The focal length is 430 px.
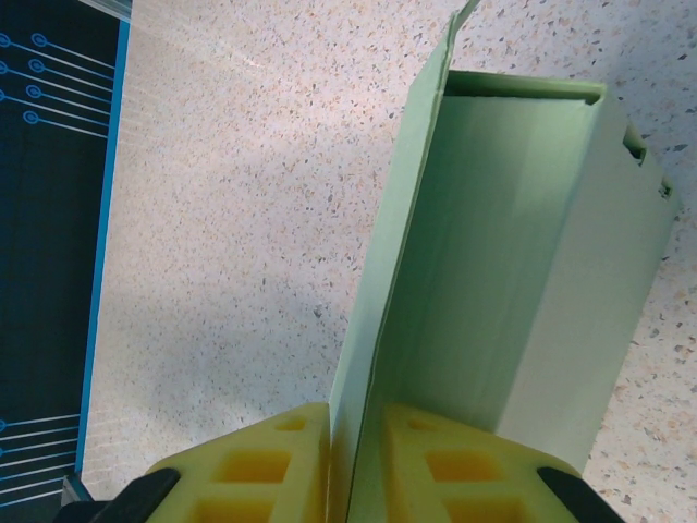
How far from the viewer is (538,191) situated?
0.261ft

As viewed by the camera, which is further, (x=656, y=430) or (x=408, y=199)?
(x=656, y=430)

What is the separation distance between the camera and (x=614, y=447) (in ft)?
0.498

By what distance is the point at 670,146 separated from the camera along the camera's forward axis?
0.148 metres

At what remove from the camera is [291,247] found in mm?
294

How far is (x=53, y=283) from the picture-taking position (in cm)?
61.9

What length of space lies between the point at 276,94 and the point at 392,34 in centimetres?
11.3

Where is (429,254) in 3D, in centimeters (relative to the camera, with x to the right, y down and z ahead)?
(1.6, -0.2, 8.7)

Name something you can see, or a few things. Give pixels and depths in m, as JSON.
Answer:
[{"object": "paper box", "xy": [511, 252], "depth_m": 0.082}]

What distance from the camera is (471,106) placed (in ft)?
0.280

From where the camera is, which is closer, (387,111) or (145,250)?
(387,111)

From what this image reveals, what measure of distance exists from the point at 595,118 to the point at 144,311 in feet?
1.589

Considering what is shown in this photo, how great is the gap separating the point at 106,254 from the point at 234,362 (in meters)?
0.367

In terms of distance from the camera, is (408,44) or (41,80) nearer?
(408,44)

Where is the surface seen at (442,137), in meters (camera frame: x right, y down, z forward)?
(0.019, -0.026, 0.087)

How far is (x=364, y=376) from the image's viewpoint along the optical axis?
0.080 m

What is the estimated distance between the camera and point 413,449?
7.0 centimetres

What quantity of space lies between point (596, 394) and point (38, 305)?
2.315ft
